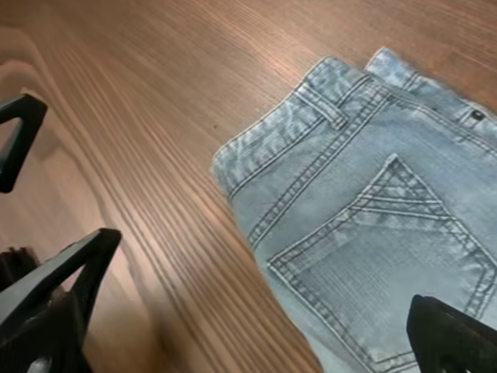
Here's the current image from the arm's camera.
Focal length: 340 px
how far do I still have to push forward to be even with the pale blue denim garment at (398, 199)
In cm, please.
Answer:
15.4
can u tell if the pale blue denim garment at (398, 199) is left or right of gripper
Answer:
right
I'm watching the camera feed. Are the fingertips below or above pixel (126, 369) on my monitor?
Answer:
above
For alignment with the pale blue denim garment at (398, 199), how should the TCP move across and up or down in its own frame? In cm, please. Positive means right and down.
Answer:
[10.7, 4.2]
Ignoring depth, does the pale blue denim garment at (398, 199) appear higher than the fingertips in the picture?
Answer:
yes
